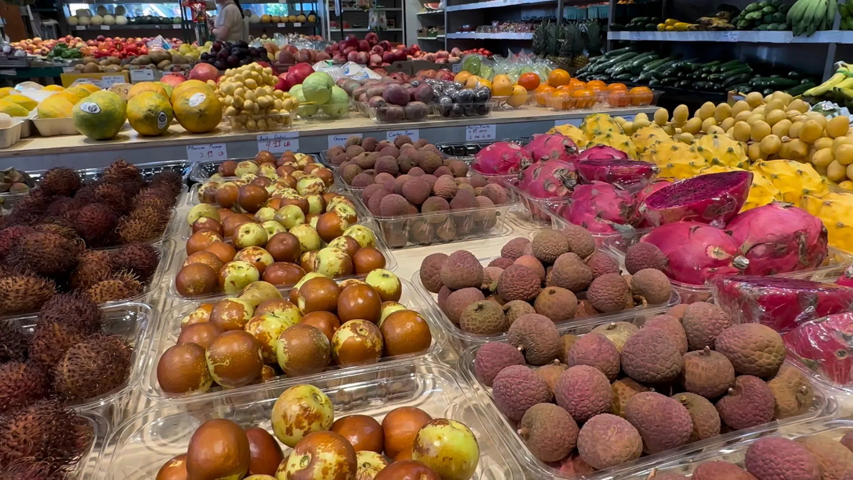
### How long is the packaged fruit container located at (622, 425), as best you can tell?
183 mm.

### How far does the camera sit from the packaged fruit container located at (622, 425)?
342 mm.

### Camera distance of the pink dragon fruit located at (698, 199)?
540 mm.

